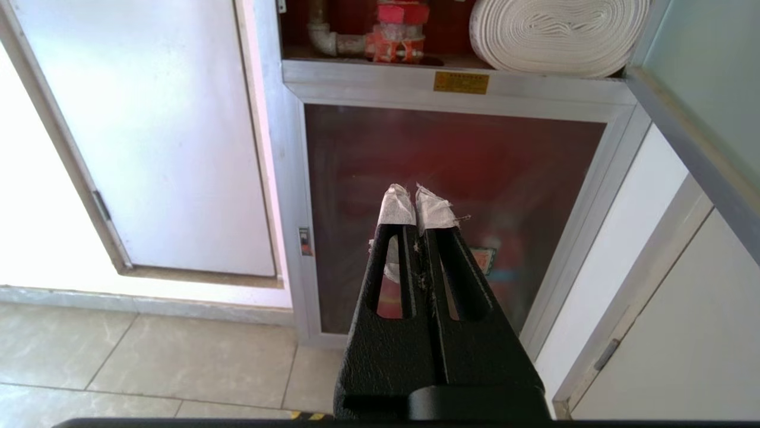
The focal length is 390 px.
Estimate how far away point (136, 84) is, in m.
0.942
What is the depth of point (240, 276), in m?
1.333
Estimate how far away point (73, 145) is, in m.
1.063
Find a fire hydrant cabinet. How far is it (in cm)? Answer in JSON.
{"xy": [451, 80], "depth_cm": 67.4}
